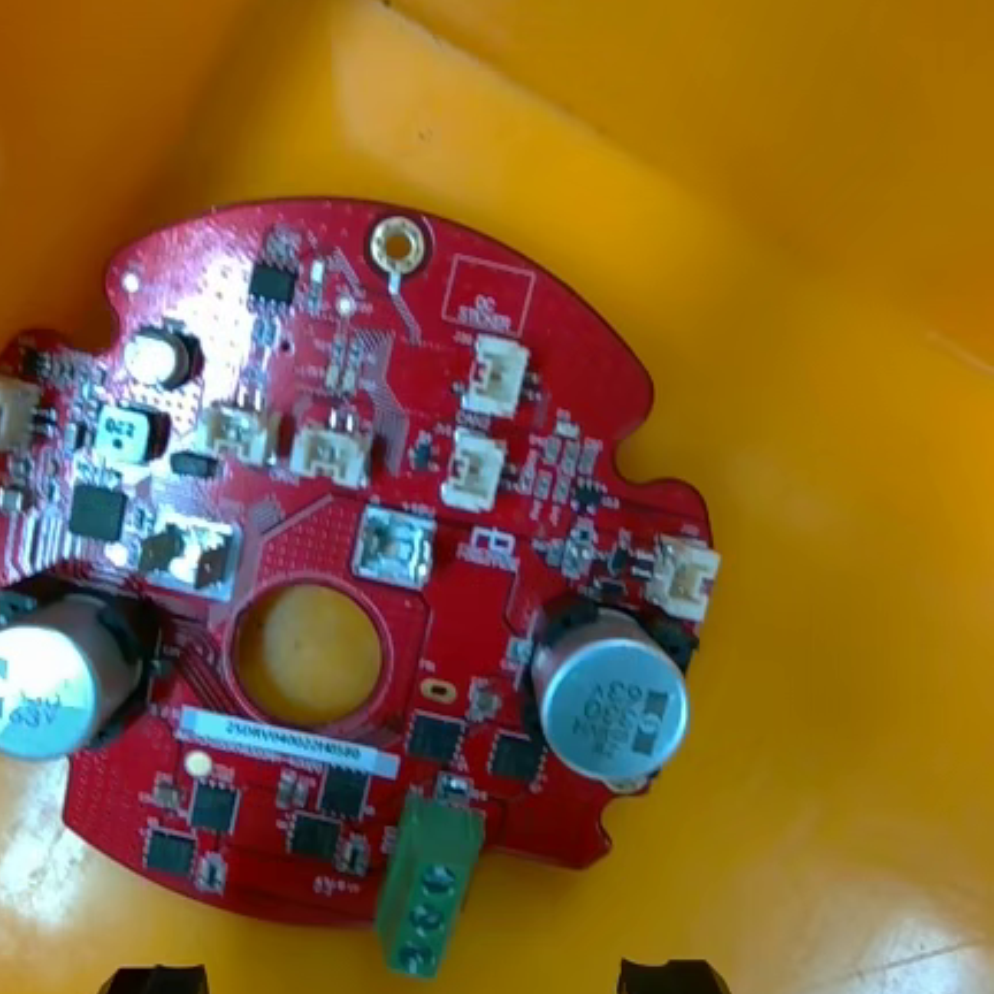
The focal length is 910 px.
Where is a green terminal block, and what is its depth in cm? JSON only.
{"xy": [424, 900], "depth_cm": 10.3}
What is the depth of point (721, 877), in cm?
12.2
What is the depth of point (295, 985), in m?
0.122
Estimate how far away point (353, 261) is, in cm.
10.3
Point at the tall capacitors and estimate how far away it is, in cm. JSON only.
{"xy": [617, 702], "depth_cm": 9.4}
